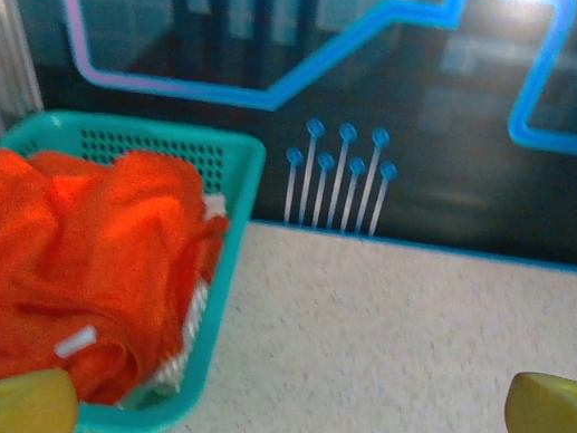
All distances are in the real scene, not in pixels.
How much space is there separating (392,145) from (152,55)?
0.911 feet

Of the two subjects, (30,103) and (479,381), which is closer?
(479,381)

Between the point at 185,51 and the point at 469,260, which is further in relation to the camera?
the point at 469,260

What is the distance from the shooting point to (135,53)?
464mm

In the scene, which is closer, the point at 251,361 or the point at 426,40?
the point at 251,361

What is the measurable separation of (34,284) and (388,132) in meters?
0.373

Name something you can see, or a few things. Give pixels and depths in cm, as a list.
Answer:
- basket (250, 181): 42.5 cm
- orange t-shirt (60, 258): 35.5 cm

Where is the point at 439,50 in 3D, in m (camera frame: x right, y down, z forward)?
(0.148, -0.162, 0.433)

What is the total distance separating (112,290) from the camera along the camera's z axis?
0.330m

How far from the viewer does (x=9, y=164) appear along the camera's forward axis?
1.279 feet

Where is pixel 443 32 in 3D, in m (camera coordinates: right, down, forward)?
(0.149, -0.176, 0.424)

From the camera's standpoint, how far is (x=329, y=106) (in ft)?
1.561

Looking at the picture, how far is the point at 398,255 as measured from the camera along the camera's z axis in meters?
0.523

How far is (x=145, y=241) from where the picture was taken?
0.359 m

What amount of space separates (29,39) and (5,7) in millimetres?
36

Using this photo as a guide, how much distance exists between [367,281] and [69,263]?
29.8cm

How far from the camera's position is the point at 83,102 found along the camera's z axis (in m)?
0.501

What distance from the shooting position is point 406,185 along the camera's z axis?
1.708 ft
